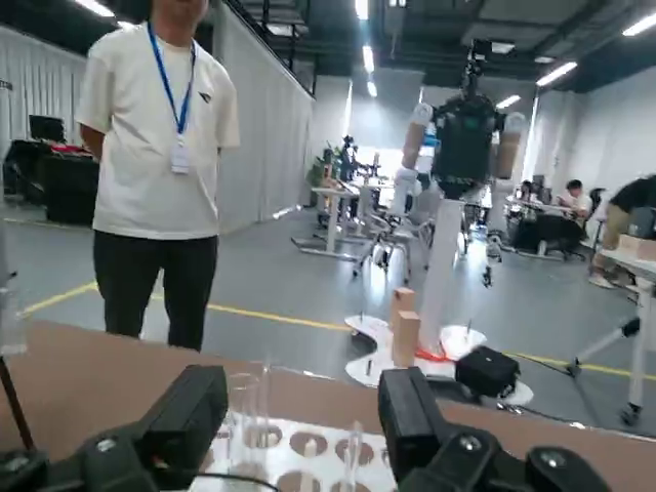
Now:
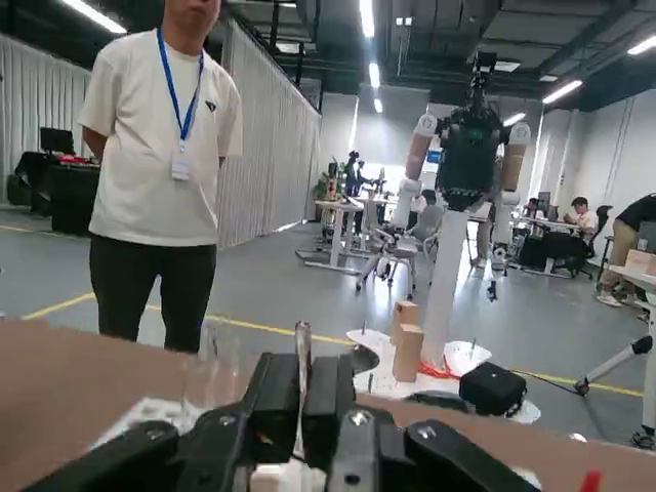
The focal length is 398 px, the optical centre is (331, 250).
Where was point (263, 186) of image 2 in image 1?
[258, 172]
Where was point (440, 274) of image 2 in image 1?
[436, 261]
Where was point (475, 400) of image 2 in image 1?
[470, 382]
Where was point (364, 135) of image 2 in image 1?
[358, 119]
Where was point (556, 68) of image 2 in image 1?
[550, 49]
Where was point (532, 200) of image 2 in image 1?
[526, 183]
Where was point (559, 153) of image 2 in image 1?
[553, 135]
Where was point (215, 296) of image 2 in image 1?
[214, 285]
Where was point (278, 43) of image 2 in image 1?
[270, 25]
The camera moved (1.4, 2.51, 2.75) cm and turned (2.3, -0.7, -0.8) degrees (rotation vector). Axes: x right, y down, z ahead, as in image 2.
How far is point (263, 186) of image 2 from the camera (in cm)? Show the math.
Match in image 1: (258, 172)
Lens distortion: small
Corrected for the turn = (258, 172) rotated by (-2.3, 0.7, 0.8) degrees = (264, 188)
Disparity in y = 188 - 186 = 2 px, too small to triangulate
Depth ≈ 594.5 cm
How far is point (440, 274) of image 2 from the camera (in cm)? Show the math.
Match in image 1: (436, 261)
Lens distortion: small
Corrected for the turn = (436, 261) rotated by (-2.3, 0.7, 0.8) degrees = (441, 279)
Disparity in y = 279 - 274 = 5 px, too small to triangulate
Depth ≈ 195.5 cm
